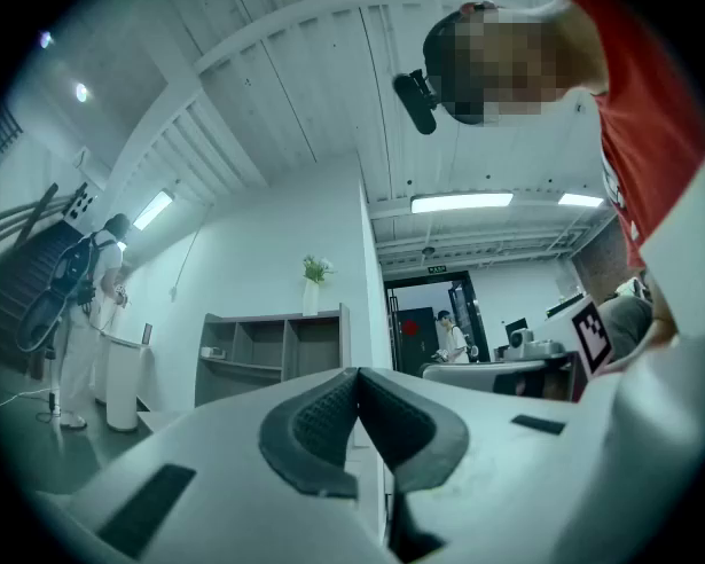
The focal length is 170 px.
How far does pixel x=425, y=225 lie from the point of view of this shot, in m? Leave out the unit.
2.437
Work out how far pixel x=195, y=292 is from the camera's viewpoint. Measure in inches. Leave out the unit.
47.6
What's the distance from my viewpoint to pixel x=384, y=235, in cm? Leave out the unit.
267.8
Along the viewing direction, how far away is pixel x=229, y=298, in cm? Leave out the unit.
105.7
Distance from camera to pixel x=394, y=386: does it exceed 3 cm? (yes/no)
yes
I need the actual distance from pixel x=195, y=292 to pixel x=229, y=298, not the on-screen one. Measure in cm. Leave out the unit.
54.3
